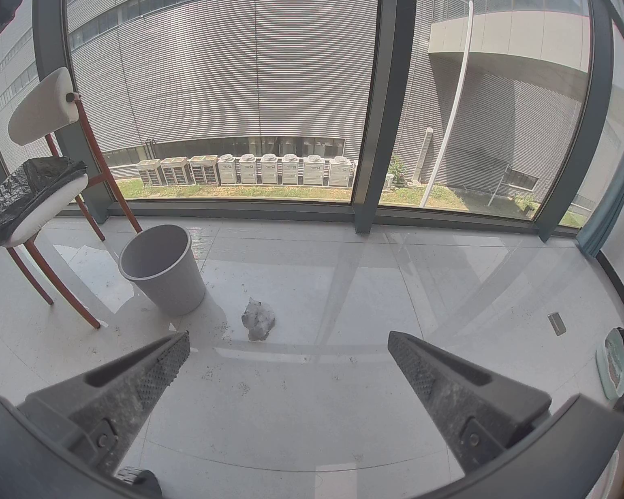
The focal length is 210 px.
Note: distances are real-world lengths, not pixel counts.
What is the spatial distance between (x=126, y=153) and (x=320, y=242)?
3.626 feet

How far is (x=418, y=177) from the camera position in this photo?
0.94 metres

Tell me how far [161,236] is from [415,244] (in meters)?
1.04

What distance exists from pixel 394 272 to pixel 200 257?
784 mm

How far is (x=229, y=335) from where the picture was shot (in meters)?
0.59

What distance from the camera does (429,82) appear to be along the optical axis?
63.4 centimetres

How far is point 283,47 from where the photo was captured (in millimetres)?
554

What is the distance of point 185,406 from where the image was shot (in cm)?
42.1

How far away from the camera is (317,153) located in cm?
86.9

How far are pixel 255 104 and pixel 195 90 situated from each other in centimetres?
26.0

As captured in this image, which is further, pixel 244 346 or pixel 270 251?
pixel 270 251

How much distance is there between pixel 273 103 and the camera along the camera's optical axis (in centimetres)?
70.6

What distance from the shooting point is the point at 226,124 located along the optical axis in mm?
751

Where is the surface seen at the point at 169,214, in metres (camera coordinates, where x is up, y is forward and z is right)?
(0.178, 0.953, -0.752)

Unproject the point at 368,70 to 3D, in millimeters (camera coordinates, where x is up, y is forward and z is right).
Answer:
(662, 624, 229)

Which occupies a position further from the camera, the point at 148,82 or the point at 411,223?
the point at 411,223

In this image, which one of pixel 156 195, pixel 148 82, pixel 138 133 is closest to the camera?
pixel 148 82

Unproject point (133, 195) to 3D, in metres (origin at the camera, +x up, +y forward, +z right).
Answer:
(0.308, 0.958, -1.048)

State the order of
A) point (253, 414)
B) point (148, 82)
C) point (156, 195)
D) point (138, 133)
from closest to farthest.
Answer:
point (253, 414)
point (148, 82)
point (138, 133)
point (156, 195)

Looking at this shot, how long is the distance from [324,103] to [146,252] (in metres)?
0.84

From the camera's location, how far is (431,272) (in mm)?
834

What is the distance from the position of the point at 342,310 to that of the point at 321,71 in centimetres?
86.0

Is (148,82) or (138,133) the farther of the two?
(138,133)
